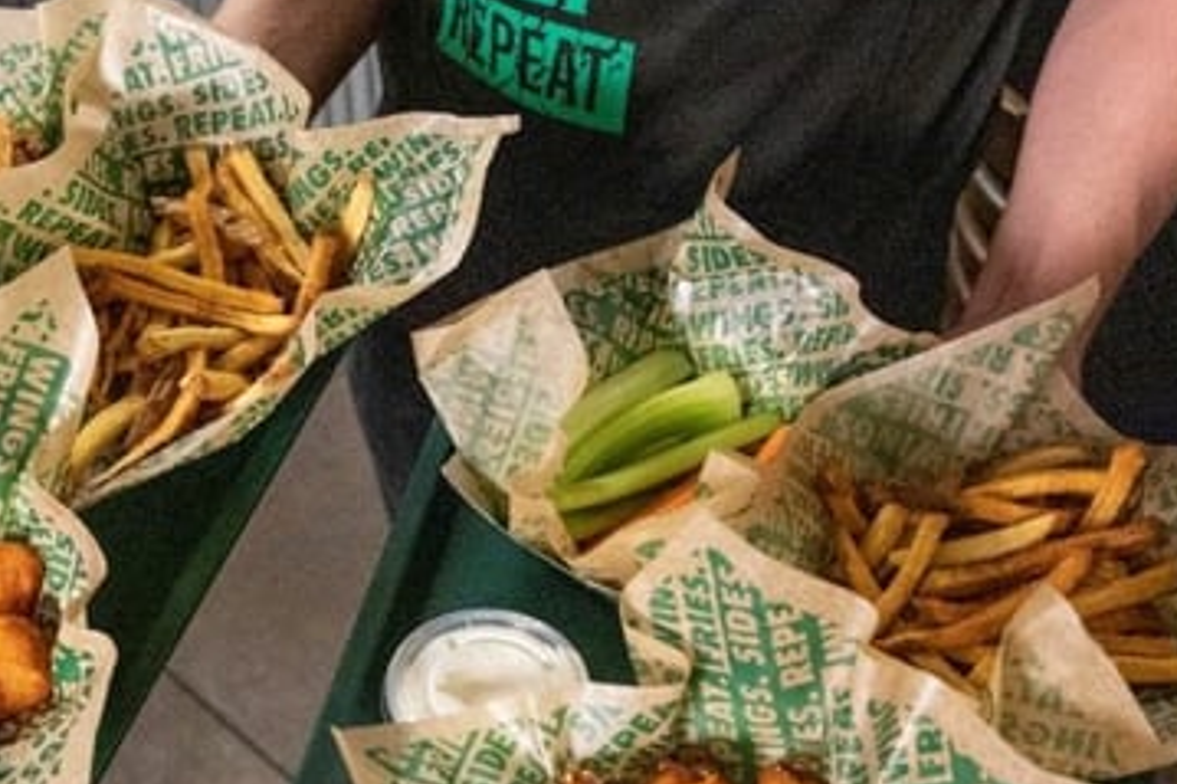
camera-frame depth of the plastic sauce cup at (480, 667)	82.2 centimetres.
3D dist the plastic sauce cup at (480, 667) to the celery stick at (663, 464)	11.1 centimetres.
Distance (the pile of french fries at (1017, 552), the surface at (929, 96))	19.9 centimetres.
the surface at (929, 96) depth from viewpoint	86.7 centimetres.
